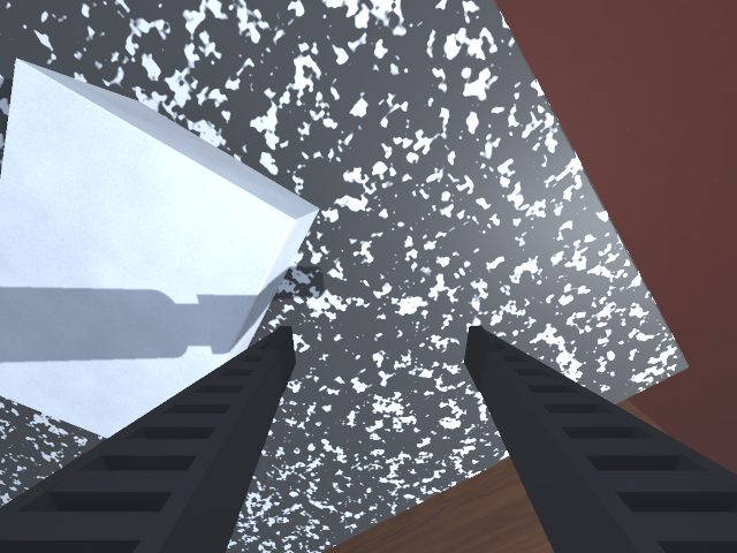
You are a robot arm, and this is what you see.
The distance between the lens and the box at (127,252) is 11 centimeters.
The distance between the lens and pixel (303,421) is 20 centimeters.
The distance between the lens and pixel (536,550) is 35 centimeters.
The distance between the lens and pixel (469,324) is 17 centimeters.
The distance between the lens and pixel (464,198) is 15 centimeters.
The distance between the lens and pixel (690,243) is 102 centimeters.
